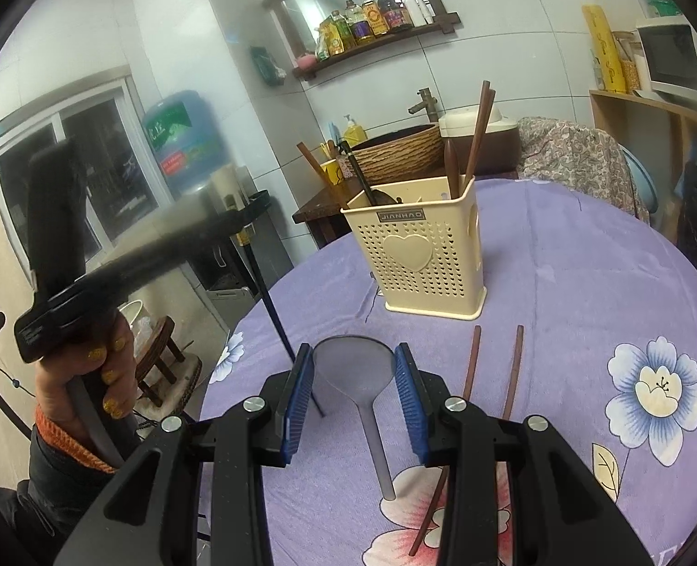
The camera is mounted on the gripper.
The 3D distance between pixel <525, 272> and pixel <292, 136> comes to 1047 millimeters.
Relative to the camera, pixel <179, 95> sits at a depth of 730 millimeters.
In this image, the depth of pixel <292, 136> is roughly 1046 millimeters.
The range from the camera to pixel <279, 222> is 1152 millimeters.
